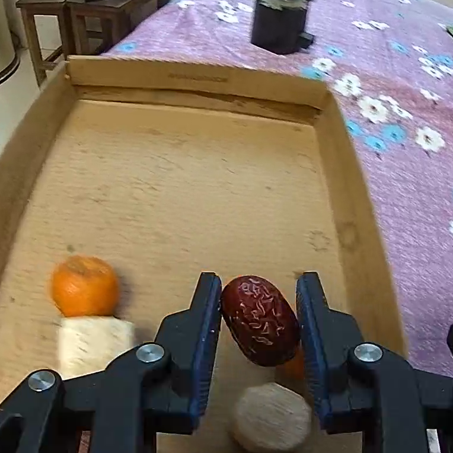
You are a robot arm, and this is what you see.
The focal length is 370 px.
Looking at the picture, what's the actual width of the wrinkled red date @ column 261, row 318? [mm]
approx. 21 millimetres

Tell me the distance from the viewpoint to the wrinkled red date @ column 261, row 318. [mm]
approx. 108 millimetres

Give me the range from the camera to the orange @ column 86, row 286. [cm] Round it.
approx. 14 centimetres

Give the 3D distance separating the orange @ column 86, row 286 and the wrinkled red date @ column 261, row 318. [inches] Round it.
approx. 3 inches

